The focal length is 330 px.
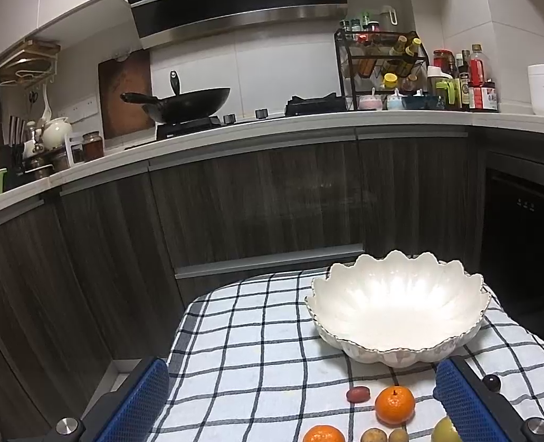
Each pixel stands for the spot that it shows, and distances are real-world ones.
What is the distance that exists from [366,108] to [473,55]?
443 millimetres

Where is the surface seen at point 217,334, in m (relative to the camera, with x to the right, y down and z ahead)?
(-0.096, 0.190, 0.521)

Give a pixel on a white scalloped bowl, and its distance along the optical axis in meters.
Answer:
[398,307], 0.514 meters

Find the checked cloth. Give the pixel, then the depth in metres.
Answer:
[248, 381], 0.403 metres

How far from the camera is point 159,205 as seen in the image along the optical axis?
3.001 feet

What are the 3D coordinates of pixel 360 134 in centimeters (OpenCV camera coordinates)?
(23.8, -24.3, 85.1)

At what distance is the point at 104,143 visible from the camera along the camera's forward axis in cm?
138.4

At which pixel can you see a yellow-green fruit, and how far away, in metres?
(446, 439), 0.222 metres

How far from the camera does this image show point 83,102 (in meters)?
1.335

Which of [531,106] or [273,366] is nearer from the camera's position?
[273,366]

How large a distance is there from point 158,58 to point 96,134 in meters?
0.443

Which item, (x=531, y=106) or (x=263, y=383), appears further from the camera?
(x=531, y=106)

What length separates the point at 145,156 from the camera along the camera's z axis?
85.4 cm

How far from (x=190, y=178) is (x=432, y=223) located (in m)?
0.738

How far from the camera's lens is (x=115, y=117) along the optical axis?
135.1cm

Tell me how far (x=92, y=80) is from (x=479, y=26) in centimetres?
166.8

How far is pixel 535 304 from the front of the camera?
618 mm

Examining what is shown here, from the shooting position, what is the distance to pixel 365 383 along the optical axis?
367 millimetres

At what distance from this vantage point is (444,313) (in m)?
0.462
